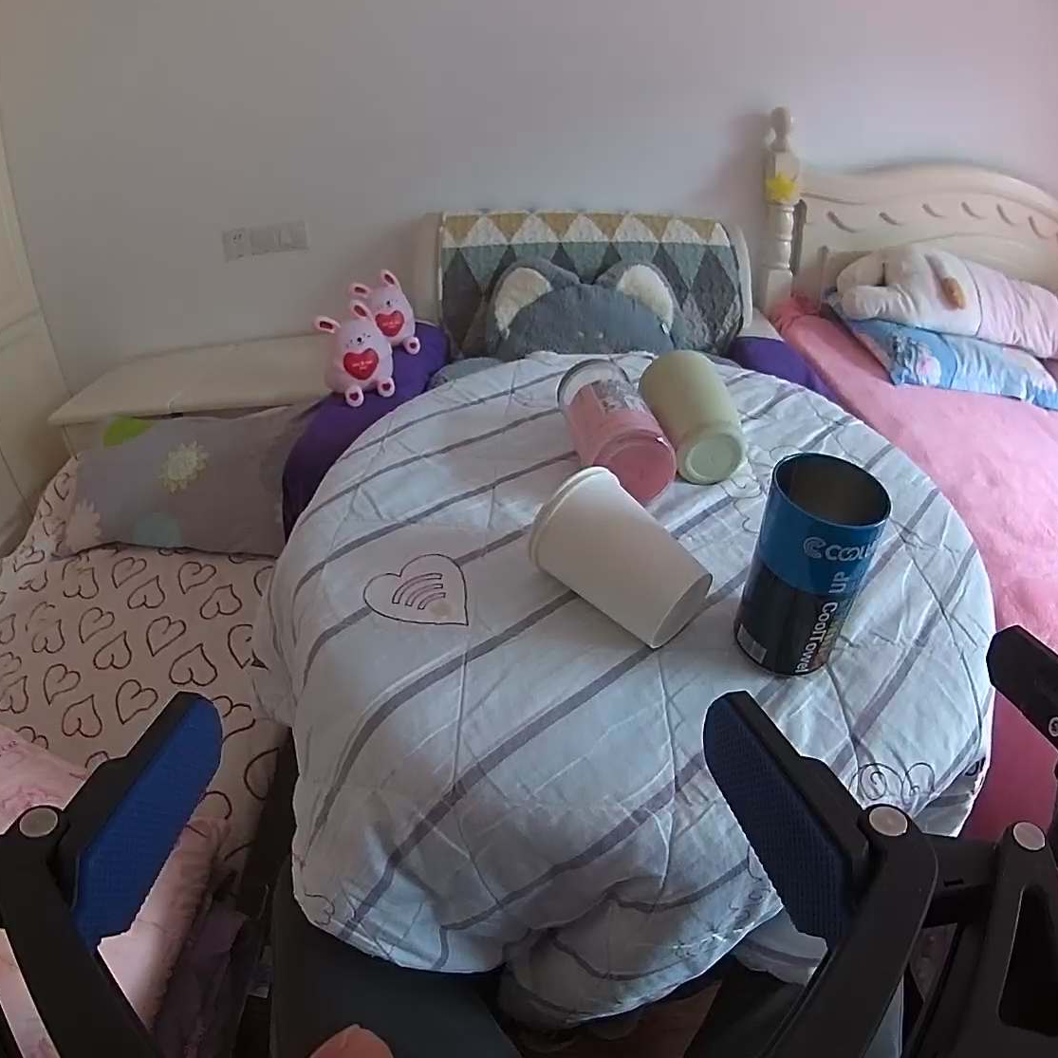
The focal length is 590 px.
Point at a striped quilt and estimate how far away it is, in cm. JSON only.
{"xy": [520, 712], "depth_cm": 28.9}
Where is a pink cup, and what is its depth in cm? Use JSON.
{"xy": [615, 432], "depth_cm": 39.5}
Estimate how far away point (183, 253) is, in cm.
143.6
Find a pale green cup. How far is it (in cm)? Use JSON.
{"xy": [696, 417], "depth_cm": 41.7}
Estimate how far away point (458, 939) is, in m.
0.325
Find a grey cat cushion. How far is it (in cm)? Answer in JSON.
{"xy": [582, 313], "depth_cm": 105.5}
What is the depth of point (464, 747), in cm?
28.0
